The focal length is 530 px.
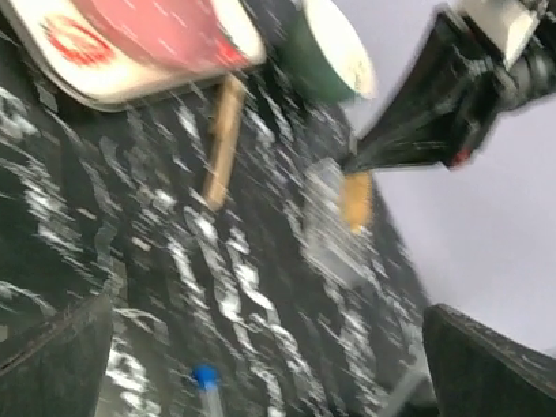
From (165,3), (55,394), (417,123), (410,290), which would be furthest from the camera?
(410,290)

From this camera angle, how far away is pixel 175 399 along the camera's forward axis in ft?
1.234

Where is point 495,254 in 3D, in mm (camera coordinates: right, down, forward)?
(345, 73, 840)

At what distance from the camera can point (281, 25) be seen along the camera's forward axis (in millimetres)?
784

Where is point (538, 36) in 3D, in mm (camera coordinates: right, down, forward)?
(185, -122, 383)

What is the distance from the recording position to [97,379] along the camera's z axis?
0.437 ft

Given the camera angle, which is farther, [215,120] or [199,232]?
[215,120]

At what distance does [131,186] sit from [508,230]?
622mm

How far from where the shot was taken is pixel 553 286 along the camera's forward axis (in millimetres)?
804

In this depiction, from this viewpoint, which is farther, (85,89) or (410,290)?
(410,290)

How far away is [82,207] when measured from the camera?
0.382 m

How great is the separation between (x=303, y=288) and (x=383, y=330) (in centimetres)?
16.5

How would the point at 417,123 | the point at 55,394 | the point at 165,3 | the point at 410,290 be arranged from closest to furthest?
the point at 55,394 → the point at 417,123 → the point at 165,3 → the point at 410,290

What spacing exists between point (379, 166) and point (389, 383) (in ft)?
1.071

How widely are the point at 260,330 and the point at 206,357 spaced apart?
76mm

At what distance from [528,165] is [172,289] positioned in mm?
609

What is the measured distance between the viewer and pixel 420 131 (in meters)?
0.389

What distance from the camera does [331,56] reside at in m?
0.748

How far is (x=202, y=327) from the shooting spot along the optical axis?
0.426 m

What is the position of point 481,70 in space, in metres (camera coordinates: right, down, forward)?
(0.130, -0.088, 0.345)

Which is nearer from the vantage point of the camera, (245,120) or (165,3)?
(165,3)

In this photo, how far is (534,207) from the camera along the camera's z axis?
0.802 m

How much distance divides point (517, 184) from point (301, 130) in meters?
0.355
